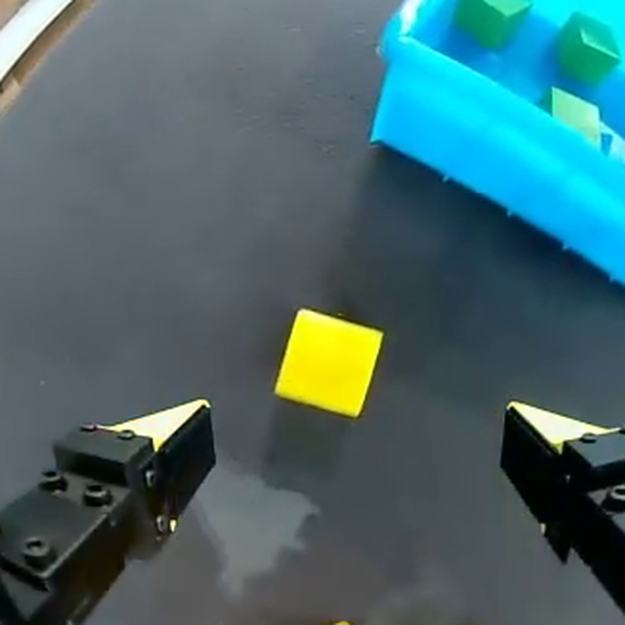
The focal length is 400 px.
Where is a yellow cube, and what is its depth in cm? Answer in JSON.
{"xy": [329, 362], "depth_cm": 13.5}
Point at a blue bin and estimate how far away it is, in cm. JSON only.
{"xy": [530, 169], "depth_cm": 14.0}
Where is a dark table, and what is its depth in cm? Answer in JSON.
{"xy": [109, 178], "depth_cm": 16.7}
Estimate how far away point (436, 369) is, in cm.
16.7
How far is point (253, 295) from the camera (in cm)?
16.5
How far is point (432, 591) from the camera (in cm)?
14.3
